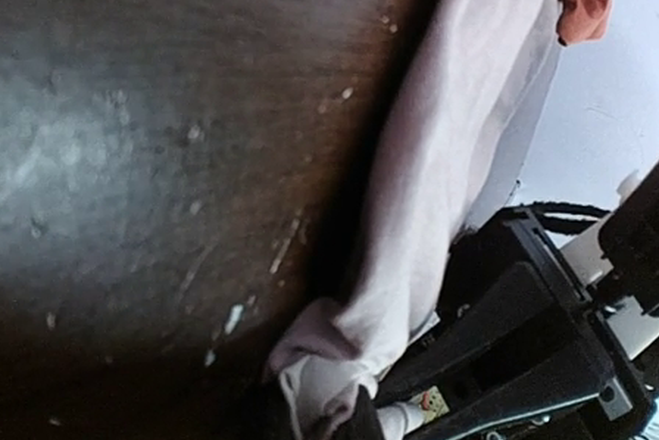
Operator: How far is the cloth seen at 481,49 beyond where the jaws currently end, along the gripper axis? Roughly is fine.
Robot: ~4 cm.
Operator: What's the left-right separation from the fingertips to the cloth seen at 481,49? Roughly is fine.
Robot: 4 cm right.
